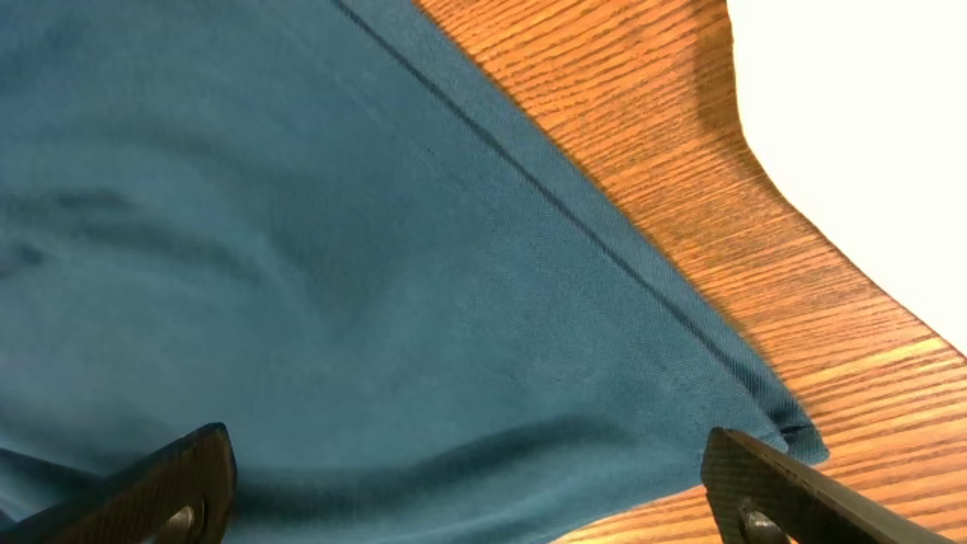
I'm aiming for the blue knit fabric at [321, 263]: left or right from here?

Horizontally, the blue knit fabric at [321, 263] is offset from the gripper to the left.

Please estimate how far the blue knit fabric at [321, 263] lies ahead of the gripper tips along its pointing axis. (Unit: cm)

Looking down the gripper's axis, the fingertips are behind the blue knit fabric at [321, 263] by 11.9 cm.

